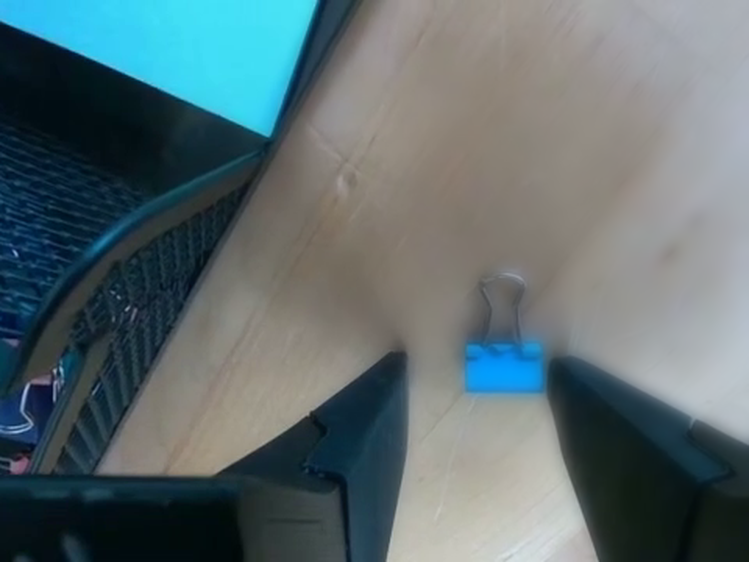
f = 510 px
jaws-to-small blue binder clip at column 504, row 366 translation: 0.7 cm right, 0.3 cm up and 0.3 cm back
